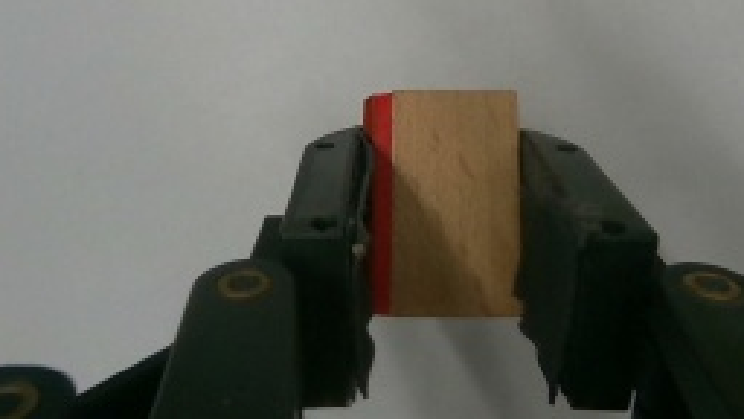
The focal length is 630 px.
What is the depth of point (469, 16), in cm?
15.5
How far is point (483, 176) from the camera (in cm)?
9.4
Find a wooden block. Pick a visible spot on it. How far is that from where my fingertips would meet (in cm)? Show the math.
Where the fingertips would meet: at (426, 199), depth ≈ 11.2 cm
Wooden block: at (443, 132), depth ≈ 9.5 cm
Ahead = object depth − fingertip depth = 9.5 − 11.2 = -1.7 cm
Right of the fingertips ≈ 0.1 cm
Down from the fingertips ≈ -1.1 cm
Straight-line distance = √(ahead² + right² + down²) = √((-1.7)² + 0.1² + (-1.1)²) = 2.0 cm
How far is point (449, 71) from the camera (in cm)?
15.2
